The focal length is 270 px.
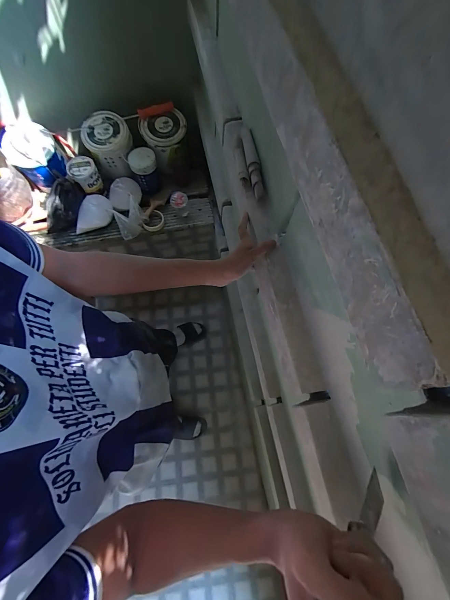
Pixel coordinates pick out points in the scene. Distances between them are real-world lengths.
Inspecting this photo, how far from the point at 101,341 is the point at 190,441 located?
1168 mm

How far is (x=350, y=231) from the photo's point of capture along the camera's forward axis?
223 millimetres

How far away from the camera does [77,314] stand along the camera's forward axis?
0.436 meters

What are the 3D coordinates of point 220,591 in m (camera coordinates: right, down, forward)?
(-0.019, 1.296, 1.209)

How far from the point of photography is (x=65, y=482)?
0.292 metres

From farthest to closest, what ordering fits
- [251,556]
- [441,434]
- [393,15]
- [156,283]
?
[156,283] > [251,556] > [393,15] > [441,434]

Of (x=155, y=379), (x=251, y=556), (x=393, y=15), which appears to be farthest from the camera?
(x=155, y=379)

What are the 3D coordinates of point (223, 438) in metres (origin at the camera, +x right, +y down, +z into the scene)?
(-0.008, 0.711, 1.397)

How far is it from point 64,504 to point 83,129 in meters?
1.182

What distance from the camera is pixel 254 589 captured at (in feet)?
3.931

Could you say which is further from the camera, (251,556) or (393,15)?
(251,556)

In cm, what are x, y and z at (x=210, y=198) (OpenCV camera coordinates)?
(-6.3, -45.1, 120.3)

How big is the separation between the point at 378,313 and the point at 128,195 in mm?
1119

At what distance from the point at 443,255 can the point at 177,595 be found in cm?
170.5

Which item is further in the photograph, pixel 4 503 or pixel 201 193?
pixel 201 193

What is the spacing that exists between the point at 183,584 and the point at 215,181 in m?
1.703

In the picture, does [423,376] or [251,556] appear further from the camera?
[251,556]

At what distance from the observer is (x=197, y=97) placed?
972mm

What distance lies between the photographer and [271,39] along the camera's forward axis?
0.974 ft

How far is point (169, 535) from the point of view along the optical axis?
31.0 centimetres

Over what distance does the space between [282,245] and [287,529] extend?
411 mm

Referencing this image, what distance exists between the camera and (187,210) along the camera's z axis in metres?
1.176

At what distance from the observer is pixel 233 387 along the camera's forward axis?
147.3 cm
